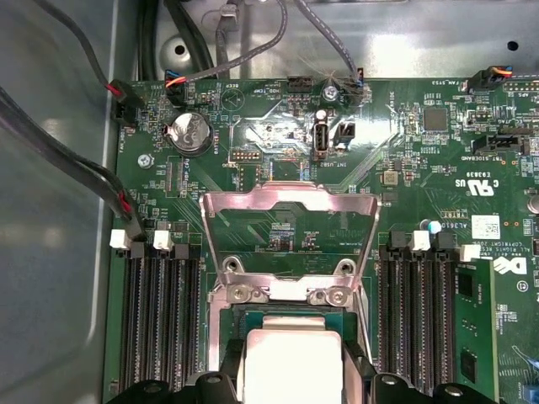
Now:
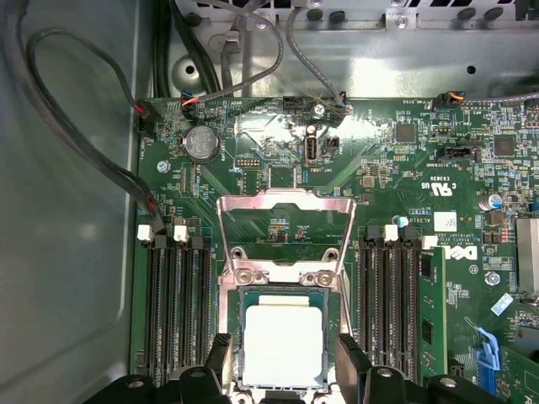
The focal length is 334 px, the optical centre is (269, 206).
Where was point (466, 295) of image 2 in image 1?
[514, 319]
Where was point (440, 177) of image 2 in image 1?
[478, 172]
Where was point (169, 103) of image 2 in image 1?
[154, 87]
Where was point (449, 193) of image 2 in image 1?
[490, 192]
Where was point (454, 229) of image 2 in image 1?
[497, 236]
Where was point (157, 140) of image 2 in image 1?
[139, 130]
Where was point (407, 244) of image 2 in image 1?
[441, 255]
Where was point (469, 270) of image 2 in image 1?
[517, 287]
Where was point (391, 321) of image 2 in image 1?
[420, 350]
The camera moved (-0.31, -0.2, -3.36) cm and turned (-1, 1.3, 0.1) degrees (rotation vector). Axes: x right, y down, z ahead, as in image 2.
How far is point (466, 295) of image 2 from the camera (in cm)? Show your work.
In image 1: (514, 319)
Lens distortion: small
Corrected for the turn = (514, 319) rotated by (1, -1.3, -0.1) degrees = (501, 310)
Disparity in x = 501 - 466 = 35 px
Pixels from centre = 501 - 269 = 232 px
Depth = (focal length × move right - pixels from centre × move ahead) / disparity = (334 × (-0.31) - 232 × (-3.36)) / 35 = (-103.54 - (-779.52)) / 35 = 675.98 / 35 = 19.3 cm
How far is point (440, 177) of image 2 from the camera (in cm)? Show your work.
In image 1: (478, 172)
Lens distortion: small
Corrected for the turn = (478, 172) rotated by (1, -1.3, -0.1) degrees = (468, 166)
Disparity in x = 468 - 440 = 28 px
Pixels from centre = 468 - 269 = 199 px
Depth = (focal length × move right - pixels from centre × move ahead) / disparity = (334 × (-0.31) - 199 × (-3.36)) / 28 = (-103.54 - (-668.64)) / 28 = 565.1 / 28 = 20.2 cm
